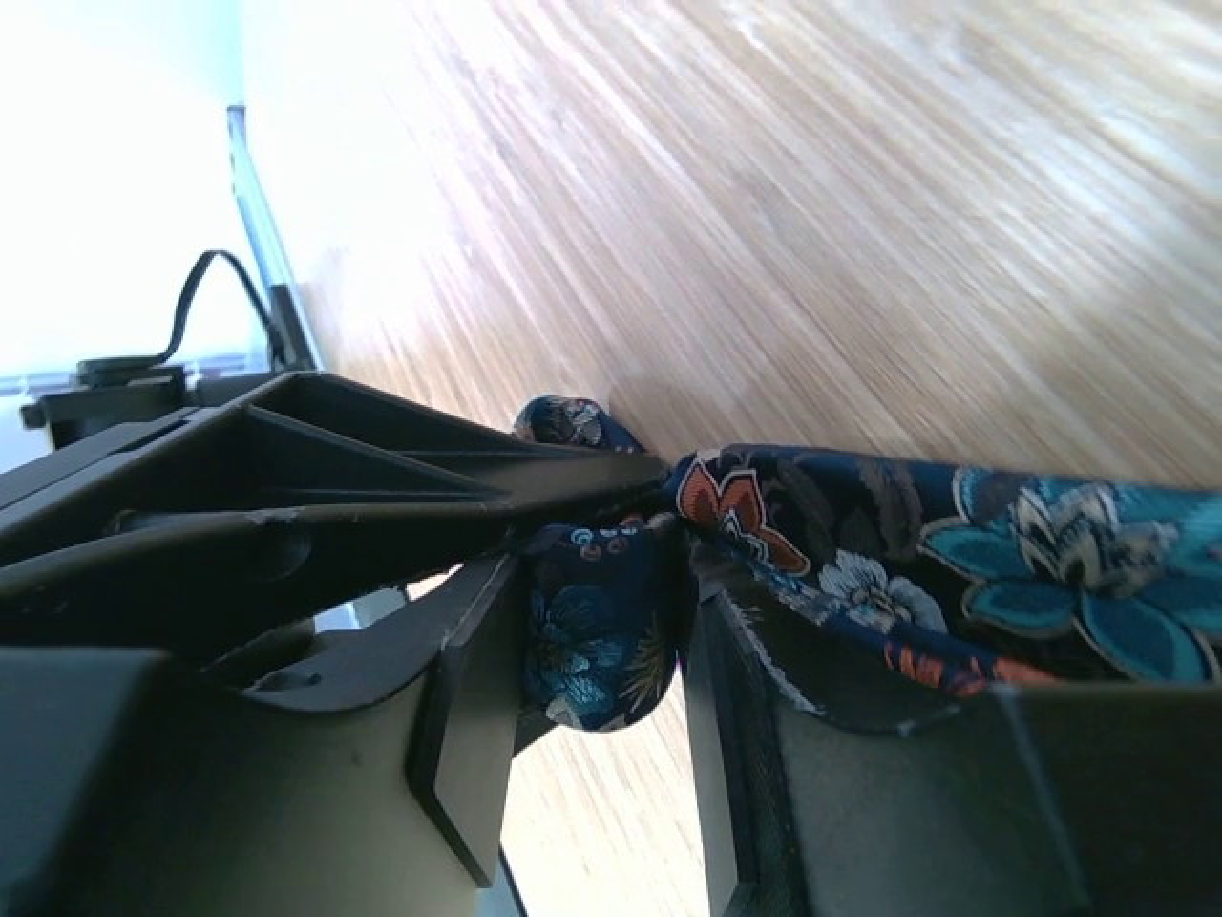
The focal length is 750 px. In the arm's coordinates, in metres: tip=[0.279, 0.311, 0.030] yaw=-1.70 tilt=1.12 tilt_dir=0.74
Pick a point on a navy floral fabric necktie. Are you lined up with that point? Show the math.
Navy floral fabric necktie: pixel (969, 577)
Where the gripper would land if lowered vertically: (678, 530)
Offset right in the picture ~ 0.072 m
Offset up in the picture ~ 0.018 m (measured in the arm's xy plane; from this camera angle, the point appears below the landing spot)
Picture right, in the arm's axes = (cos(yaw), sin(yaw)) = (cos(-1.70), sin(-1.70)) = (-0.129, -0.992)
Picture up, in the arm's axes = (-sin(yaw), cos(yaw)) = (0.992, -0.129)
Move = offset right * picture right + offset up * picture up = 0.072 * (-0.129, -0.992) + 0.018 * (0.992, -0.129) = (0.009, -0.074) m
Goal = tip + move = (0.279, 0.311) + (0.009, -0.074) = (0.288, 0.237) m
Distance to move = sqrt(0.009**2 + (-0.074)**2) = 0.075 m
Lined up (within 0.02 m)? 0.075 >= 0.02, so no
